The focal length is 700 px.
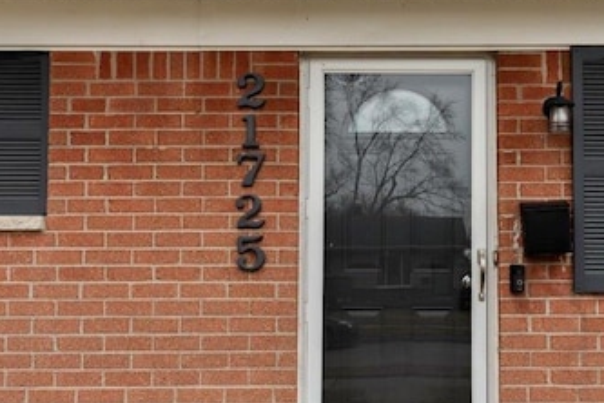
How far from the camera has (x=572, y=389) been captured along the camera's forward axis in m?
3.28

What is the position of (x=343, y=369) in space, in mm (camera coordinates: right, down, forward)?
(215, 860, 3524)

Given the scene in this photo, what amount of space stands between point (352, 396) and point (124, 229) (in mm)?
1435

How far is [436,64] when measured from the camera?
3591 millimetres

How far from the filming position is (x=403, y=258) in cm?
353

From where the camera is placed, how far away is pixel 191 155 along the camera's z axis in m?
3.66

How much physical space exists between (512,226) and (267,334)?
1.35 metres

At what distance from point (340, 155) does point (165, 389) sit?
1470 millimetres

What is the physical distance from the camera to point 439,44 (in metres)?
3.53

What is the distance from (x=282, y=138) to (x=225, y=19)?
67cm

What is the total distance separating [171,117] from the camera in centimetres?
370

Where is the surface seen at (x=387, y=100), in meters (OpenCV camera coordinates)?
(0.45, -0.52, 3.64)

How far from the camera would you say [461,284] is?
3.47m

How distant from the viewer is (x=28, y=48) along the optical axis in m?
3.81

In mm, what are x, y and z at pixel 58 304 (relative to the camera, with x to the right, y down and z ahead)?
(-1203, 520, 3658)

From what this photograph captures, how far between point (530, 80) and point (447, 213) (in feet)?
2.63

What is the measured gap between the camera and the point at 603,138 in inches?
133

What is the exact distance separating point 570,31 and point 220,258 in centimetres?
212
